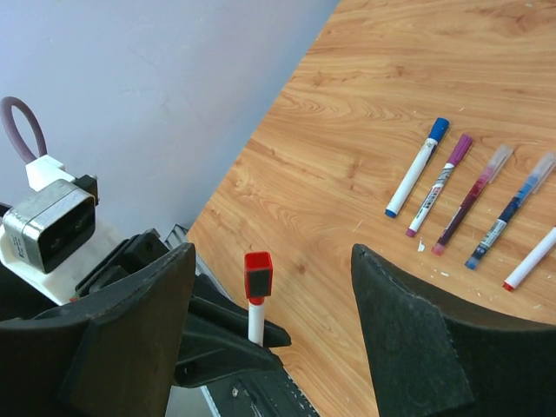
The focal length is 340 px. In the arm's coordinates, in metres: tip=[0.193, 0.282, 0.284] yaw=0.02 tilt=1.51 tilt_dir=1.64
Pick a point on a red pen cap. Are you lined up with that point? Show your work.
Red pen cap: pixel (257, 261)
Spot straight below the gripper: (451, 357)
Error right in the picture ≈ -0.013 m
Error up in the picture ≈ 0.004 m
Picture right, in the arm's axes = (cos(yaw), sin(yaw)) = (cos(0.02), sin(0.02)) = (1.000, 0.020)
Picture up, in the arm's axes = (-sin(yaw), cos(yaw)) = (-0.020, 1.000)
Move = error right · picture right + error up · picture up = -0.013 · (1.000, 0.020) + 0.004 · (-0.020, 1.000) = (-0.013, 0.004) m
Goal = tip + move = (0.193, 0.282) + (-0.013, 0.004) = (0.180, 0.286) m
Distance to move = √((-0.013)² + 0.004²) = 0.014 m
Lined up (within 0.02 m)? 0.014 < 0.02, so yes
